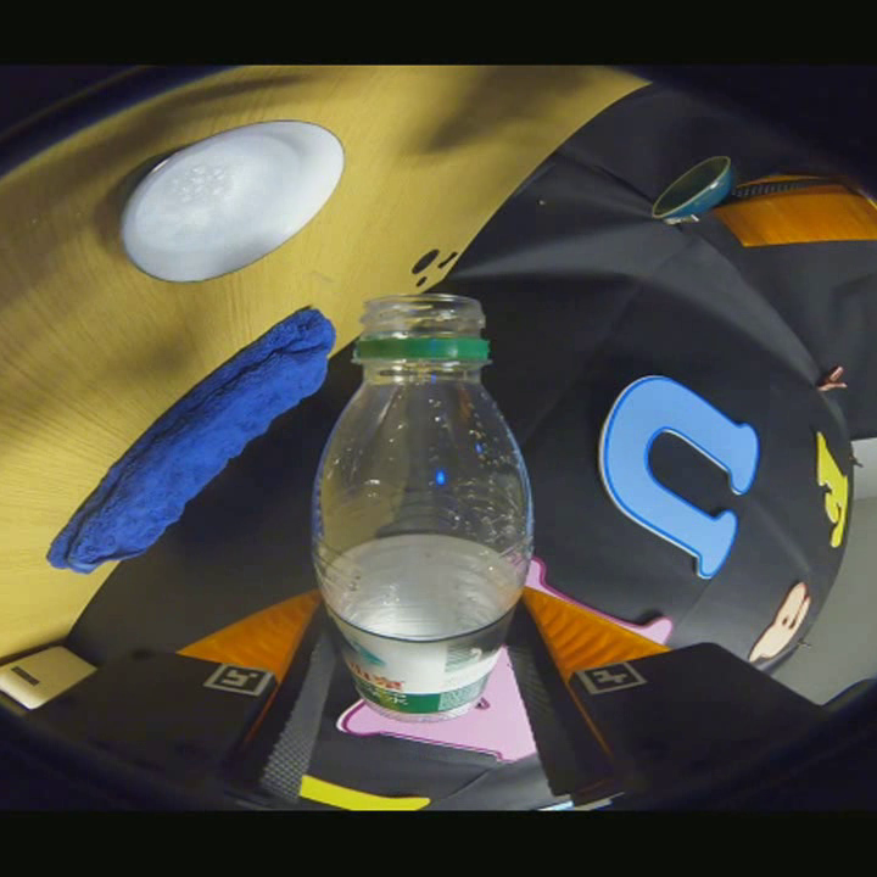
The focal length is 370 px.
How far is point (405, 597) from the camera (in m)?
0.096
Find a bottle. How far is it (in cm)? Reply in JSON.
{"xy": [422, 501], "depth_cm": 9.2}
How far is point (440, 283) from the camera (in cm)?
51.1
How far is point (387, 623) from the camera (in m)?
0.097
